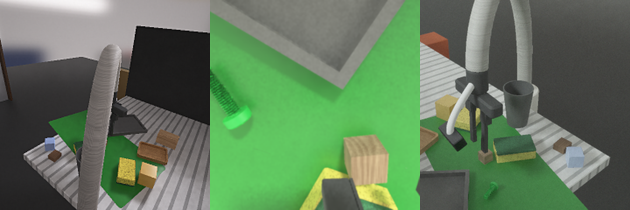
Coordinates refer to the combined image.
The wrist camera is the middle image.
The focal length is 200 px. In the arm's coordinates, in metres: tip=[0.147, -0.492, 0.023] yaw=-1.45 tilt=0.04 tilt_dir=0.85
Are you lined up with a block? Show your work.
Block: pixel (365, 160)
Where the gripper would land: (355, 128)
Error right in the picture ~ 0.002 m
Error up in the picture ~ -0.010 m
Picture right, in the arm's axes = (cos(yaw), sin(yaw)) = (cos(-1.45), sin(-1.45)) = (0.121, -0.993)
Picture up, in the arm's axes = (-sin(yaw), cos(yaw)) = (0.993, 0.121)
Move = error right * picture right + error up * picture up = 0.002 * (0.121, -0.993) + (-0.010) * (0.993, 0.121) = (-0.010, -0.003) m
New position = tip + move = (0.147, -0.492) + (-0.010, -0.003) = (0.137, -0.495) m
Length of the move = sqrt((-0.010)**2 + (-0.003)**2) = 0.010 m
Lined up (within 0.02 m)? 0.010 < 0.02, so yes
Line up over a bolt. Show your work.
Bolt: pixel (225, 101)
Where the gripper would land: (355, 128)
Error right in the picture ~ -0.088 m
Error up in the picture ~ 0.029 m
Picture right, in the arm's axes = (cos(yaw), sin(yaw)) = (cos(-1.45), sin(-1.45)) = (0.121, -0.993)
Picture up, in the arm's axes = (-sin(yaw), cos(yaw)) = (0.993, 0.121)
Move = error right * picture right + error up * picture up = -0.088 * (0.121, -0.993) + 0.029 * (0.993, 0.121) = (0.018, 0.091) m
New position = tip + move = (0.147, -0.492) + (0.018, 0.091) = (0.165, -0.401) m
Length of the move = sqrt(0.018**2 + 0.091**2) = 0.093 m
Already lined up (within 0.02 m)? 0.093 >= 0.02, so no
